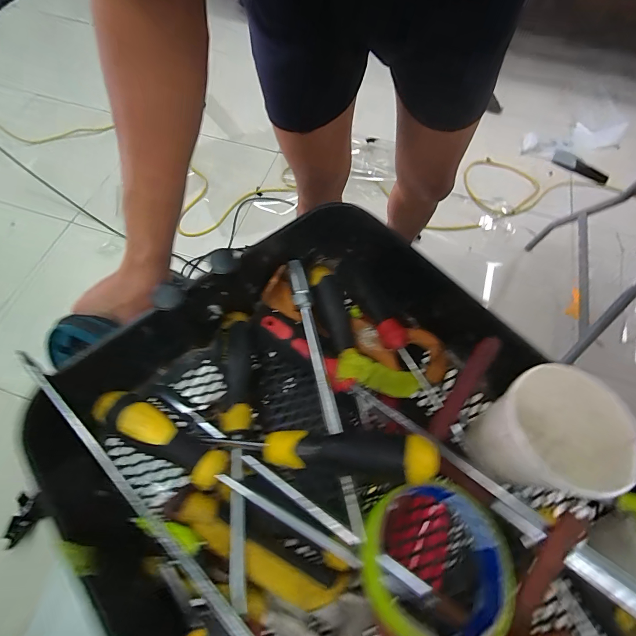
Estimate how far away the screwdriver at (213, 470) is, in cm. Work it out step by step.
Edges: (98, 399), (359, 545)
Real size across the view ≈ 21.6 cm
Size in the image = √((359 - 98)² + (545 - 399)²) = 299 px
Focal length ≈ 330 px
Distance = focal length × real size / size in the image = 330 × 21.6 / 299 = 23.8 cm
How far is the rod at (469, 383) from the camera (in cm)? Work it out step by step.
Edges: (494, 337), (434, 438)
Real size across the view ≈ 8.7 cm
Size in the image = √((494 - 434)² + (438 - 337)²) = 117 px
Distance = focal length × real size / size in the image = 330 × 8.7 / 117 = 24.5 cm
